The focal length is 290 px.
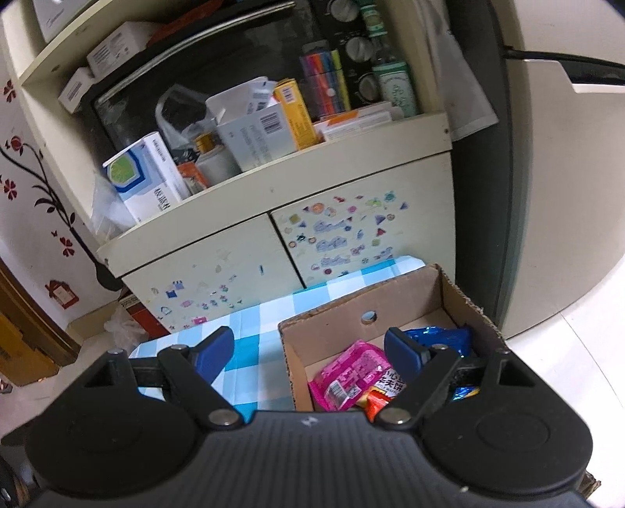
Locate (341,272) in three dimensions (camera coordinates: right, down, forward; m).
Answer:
(0.048, 0.013, 0.441)

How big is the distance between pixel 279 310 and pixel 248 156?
22.5 centimetres

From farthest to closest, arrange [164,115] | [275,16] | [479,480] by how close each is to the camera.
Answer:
[164,115] > [275,16] > [479,480]

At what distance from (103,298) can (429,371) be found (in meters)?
1.268

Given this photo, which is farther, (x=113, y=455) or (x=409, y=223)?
(x=409, y=223)

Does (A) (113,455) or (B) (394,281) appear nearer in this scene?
(A) (113,455)

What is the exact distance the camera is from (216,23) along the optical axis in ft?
0.871

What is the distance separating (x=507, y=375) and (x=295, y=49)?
0.416 m

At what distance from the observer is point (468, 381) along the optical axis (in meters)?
0.077

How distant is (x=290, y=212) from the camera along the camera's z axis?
0.370m

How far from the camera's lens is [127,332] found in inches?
29.76

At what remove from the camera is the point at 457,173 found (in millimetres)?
473

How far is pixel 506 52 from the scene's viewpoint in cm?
21.4

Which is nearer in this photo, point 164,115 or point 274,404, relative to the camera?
point 274,404

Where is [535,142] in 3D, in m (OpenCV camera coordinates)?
(0.264, -0.142, 0.242)

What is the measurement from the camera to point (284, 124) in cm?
30.1

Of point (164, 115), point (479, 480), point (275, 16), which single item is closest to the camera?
point (479, 480)

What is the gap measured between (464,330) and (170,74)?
1.660 ft

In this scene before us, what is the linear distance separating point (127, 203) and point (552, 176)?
58.1 centimetres

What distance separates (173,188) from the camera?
0.357 metres

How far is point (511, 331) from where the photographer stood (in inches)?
19.01

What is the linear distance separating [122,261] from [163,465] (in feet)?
1.376

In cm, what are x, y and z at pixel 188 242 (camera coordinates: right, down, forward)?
(-16.4, -2.9, 37.3)
